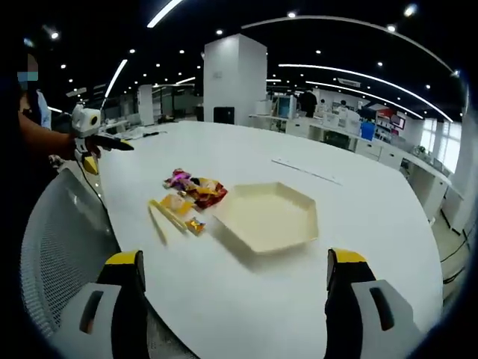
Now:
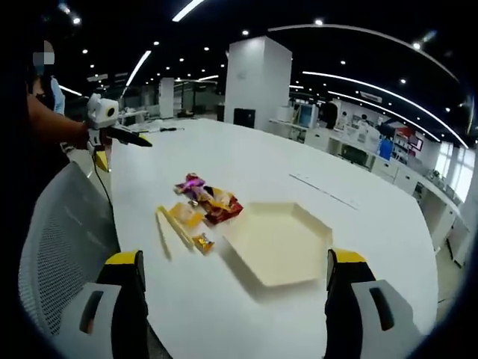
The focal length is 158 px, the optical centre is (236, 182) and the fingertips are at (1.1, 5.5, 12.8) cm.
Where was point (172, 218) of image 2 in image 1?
[164, 208]
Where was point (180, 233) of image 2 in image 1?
[173, 220]
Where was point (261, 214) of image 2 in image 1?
[246, 195]
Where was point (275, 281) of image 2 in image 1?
[266, 247]
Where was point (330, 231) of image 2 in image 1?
[313, 202]
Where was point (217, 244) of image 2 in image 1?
[208, 224]
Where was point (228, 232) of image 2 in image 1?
[218, 213]
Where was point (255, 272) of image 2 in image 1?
[246, 241]
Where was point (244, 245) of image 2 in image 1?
[234, 221]
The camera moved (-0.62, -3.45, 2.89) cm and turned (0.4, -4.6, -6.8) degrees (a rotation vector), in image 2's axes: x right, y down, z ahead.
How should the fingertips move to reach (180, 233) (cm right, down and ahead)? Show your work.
In image 1: (173, 220)
Lens distortion: too large to triangulate
Estimated depth ~ 28.9 cm
Right of the camera ~ -11.0 cm
Down from the camera ~ 10.2 cm
From the fingertips = (right, down, depth) - fingertips = (-11.0, 10.2, 28.9) - (1.1, 5.5, 12.8) = (-12.1, 4.7, 16.1) cm
If I closed now, would that point be between the fingertips? no
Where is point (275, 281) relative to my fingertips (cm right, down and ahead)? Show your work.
In image 1: (266, 247)
Lens distortion: too large to triangulate
Estimated depth ~ 20.7 cm
Right of the camera ~ 6.2 cm
Down from the camera ~ 15.5 cm
From the fingertips = (right, down, depth) - fingertips = (6.2, 15.5, 20.7) - (1.1, 5.5, 12.8) = (5.1, 10.0, 7.9) cm
If I closed now, would that point be between the fingertips? no
